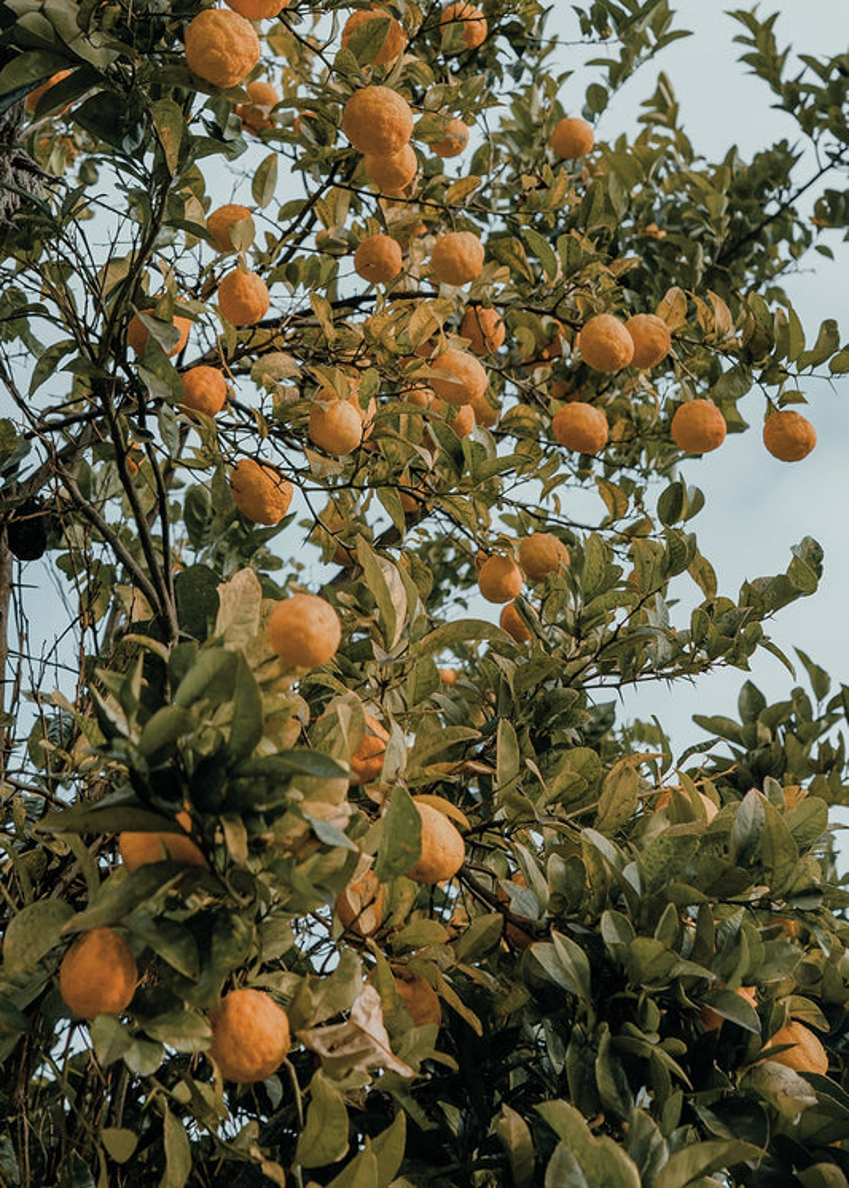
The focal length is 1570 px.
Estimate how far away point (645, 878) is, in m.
1.543
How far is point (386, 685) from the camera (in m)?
1.652
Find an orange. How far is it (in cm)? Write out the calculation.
Pixel: (97, 975)
Opposite edges: (88, 1018), (109, 929)
Size in the image = sqrt((109 - 88)^2 + (1018 - 929)^2) = 91 px
Physical size ≈ 7.3 cm
Distance = focal length * physical size / size in the image = 1570 * 7.3 / 91 = 125.9 cm
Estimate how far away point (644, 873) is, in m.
1.542
